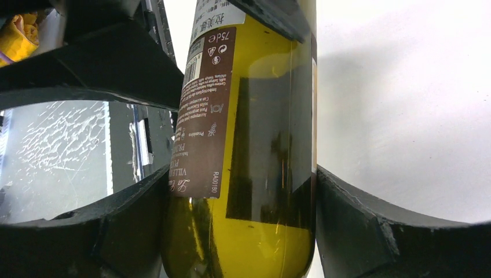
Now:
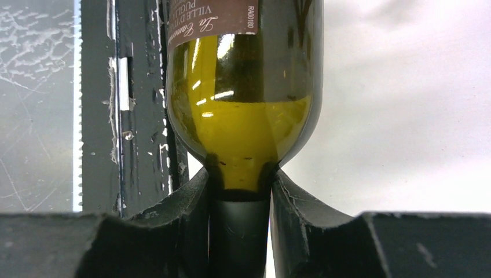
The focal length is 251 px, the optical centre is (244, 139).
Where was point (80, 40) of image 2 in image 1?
[109, 118]
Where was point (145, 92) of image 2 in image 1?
[160, 143]
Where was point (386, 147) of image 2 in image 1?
[409, 119]
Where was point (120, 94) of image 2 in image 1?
[140, 152]
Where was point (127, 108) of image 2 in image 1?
[148, 162]
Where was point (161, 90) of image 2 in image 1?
[173, 137]
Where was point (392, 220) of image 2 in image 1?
on the gripper
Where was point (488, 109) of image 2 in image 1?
out of view
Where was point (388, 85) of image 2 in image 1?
[387, 56]
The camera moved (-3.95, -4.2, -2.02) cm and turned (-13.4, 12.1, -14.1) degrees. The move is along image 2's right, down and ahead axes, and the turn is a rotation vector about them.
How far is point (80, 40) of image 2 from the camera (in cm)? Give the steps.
Match in image 1: (109, 118)
Lens distortion: small
Corrected for the turn = (109, 118) rotated by (13.4, -12.1, 14.1) degrees = (37, 0)
Shift in x = 37 - 80 = -43 px
Pixels from centre = 37 - 244 = -207 px
Depth = (focal length * move right - pixels from centre * move ahead) / shift = (251 * (-3.95) - (-207) * (-2.02)) / (-43) = (-991.45 - 418.14) / (-43) = -1409.59 / (-43) = 32.8 cm
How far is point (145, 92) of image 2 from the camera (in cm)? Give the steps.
Match in image 1: (160, 143)
Lens distortion: small
Corrected for the turn = (160, 143) rotated by (13.4, -12.1, 14.1) degrees = (101, 50)
Shift in x = 101 - 145 = -44 px
Pixels from centre = 101 - 244 = -143 px
Depth = (focal length * move right - pixels from centre * move ahead) / shift = (251 * (-3.95) - (-143) * (-2.02)) / (-44) = (-991.45 - 288.86) / (-44) = -1280.31 / (-44) = 29.1 cm
